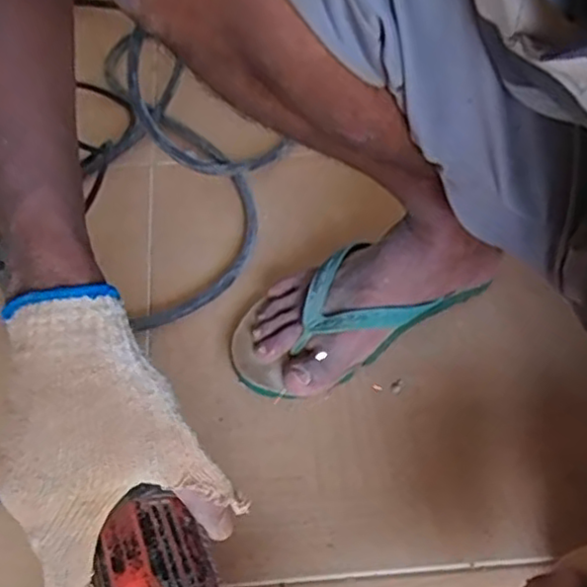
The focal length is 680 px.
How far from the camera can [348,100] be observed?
34.1cm

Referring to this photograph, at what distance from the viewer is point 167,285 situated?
0.650 metres

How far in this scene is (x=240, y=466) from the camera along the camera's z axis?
500 mm

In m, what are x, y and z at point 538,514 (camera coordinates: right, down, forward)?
(0.179, 0.163, 0.485)

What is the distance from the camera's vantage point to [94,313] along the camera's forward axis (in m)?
0.321

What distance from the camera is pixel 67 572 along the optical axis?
29.5 cm

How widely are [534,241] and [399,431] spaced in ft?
0.563

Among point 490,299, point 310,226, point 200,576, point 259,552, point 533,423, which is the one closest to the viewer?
point 200,576

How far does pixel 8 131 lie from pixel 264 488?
291 mm

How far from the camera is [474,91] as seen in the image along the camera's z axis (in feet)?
1.118

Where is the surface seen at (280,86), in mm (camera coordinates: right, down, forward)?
(-7, -91, 330)

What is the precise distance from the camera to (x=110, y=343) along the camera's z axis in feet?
1.054

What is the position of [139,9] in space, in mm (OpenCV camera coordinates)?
(-61, -108, 286)

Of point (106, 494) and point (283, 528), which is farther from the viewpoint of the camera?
point (283, 528)

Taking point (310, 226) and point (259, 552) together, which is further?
point (310, 226)

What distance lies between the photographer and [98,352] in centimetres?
31.7

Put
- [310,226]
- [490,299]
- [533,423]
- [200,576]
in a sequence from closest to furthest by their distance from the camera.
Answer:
[200,576] → [533,423] → [490,299] → [310,226]

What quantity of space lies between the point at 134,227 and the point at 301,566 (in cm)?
43.7

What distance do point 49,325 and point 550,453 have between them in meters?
0.395

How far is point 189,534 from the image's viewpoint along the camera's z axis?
31.2 cm

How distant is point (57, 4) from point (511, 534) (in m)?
0.434

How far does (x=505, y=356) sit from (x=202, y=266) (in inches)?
11.72

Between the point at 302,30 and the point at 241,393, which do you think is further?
the point at 241,393
